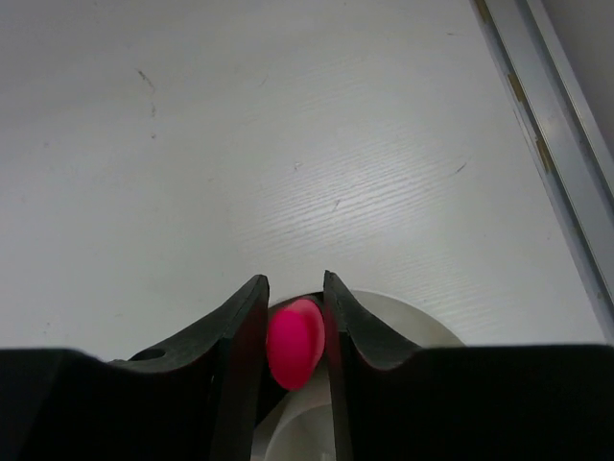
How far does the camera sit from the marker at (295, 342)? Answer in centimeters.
13.5 cm
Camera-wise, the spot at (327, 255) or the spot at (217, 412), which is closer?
the spot at (217, 412)
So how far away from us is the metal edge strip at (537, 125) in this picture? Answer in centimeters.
28.3 cm
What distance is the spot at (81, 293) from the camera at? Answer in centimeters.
28.6 cm
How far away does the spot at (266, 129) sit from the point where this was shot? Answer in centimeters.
28.9 cm
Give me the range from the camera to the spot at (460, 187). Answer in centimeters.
26.9 cm
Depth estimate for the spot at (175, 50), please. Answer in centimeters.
30.5 cm
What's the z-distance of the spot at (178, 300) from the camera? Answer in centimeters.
27.8 cm
